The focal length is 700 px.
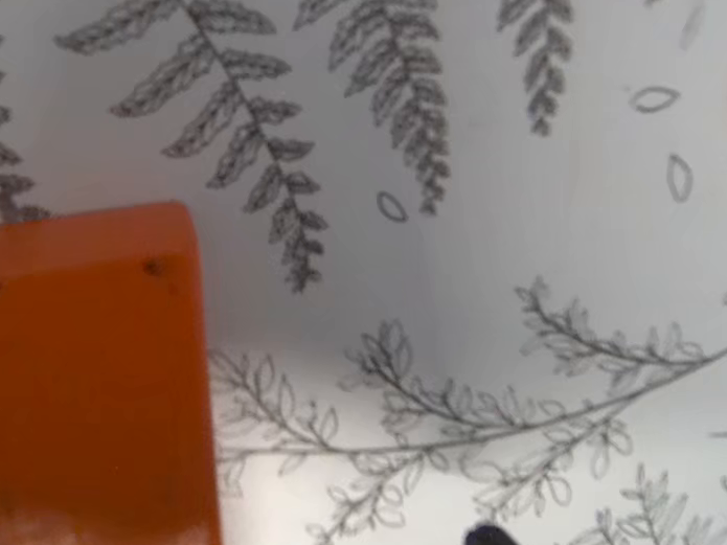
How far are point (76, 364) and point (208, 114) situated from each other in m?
0.032

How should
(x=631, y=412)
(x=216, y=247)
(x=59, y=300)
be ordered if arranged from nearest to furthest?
(x=59, y=300) < (x=216, y=247) < (x=631, y=412)

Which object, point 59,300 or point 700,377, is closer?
point 59,300

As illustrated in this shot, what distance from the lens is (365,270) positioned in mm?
99

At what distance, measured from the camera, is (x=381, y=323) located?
4.06 inches

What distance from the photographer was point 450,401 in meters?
0.112

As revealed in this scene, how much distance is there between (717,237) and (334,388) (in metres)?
0.060

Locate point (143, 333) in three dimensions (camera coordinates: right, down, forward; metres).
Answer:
(-0.024, 0.006, 0.074)

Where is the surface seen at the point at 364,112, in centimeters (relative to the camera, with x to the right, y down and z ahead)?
(0.0, -1.9, 9.0)

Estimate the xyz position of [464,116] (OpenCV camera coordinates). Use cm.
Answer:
(1.2, -2.0, 9.6)

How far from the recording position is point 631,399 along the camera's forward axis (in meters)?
0.124

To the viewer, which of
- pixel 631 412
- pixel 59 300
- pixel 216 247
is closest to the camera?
pixel 59 300

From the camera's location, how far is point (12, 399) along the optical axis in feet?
0.236

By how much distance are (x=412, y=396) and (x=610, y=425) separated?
34mm

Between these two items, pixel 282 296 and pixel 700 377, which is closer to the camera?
pixel 282 296

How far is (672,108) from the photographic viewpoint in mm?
107

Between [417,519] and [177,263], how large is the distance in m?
0.063

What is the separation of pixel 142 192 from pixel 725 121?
0.268ft

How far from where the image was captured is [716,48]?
0.346ft

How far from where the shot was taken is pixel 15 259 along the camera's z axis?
0.071 m

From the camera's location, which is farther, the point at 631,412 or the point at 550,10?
the point at 631,412

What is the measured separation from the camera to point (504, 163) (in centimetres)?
10.0
